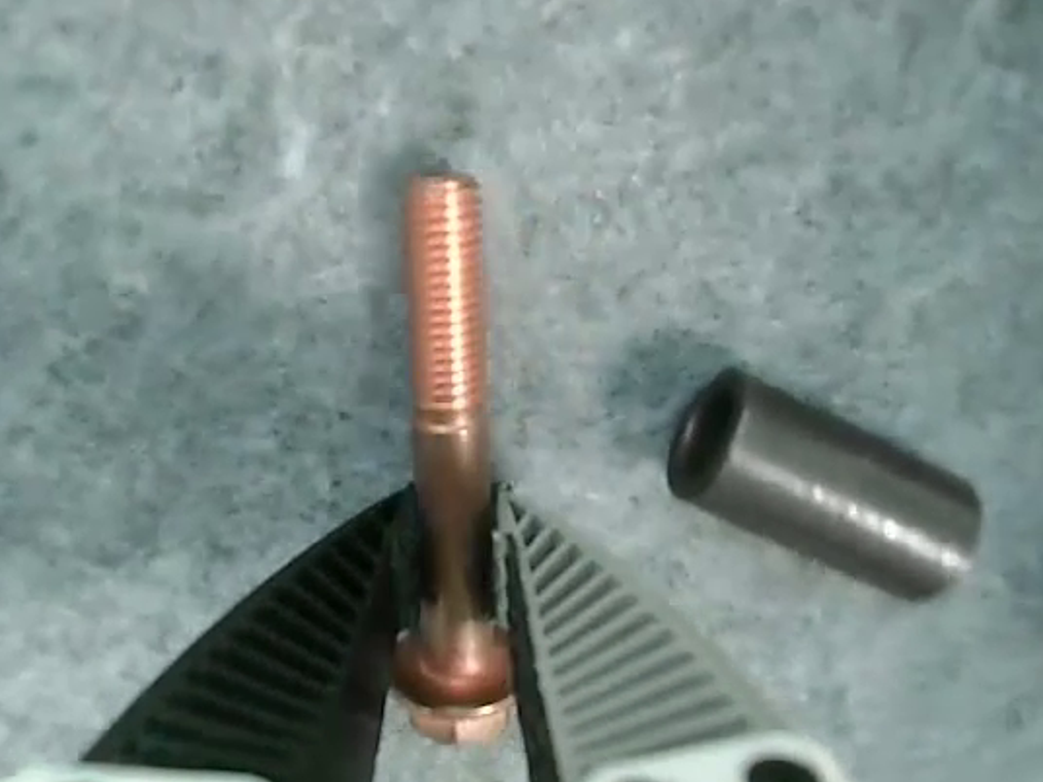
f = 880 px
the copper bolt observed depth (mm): 104
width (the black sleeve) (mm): 17
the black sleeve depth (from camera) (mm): 105
